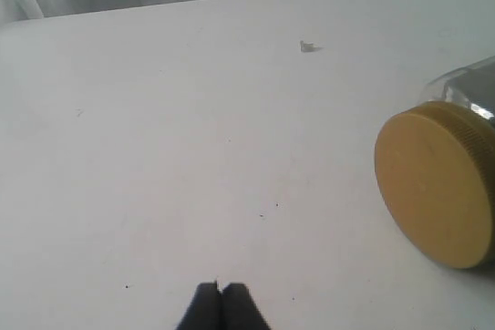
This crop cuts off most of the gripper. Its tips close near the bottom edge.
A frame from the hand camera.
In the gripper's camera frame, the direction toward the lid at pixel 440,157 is up.
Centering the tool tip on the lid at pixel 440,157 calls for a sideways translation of 11cm right.
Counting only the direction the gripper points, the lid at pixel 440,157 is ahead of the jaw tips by 12cm.
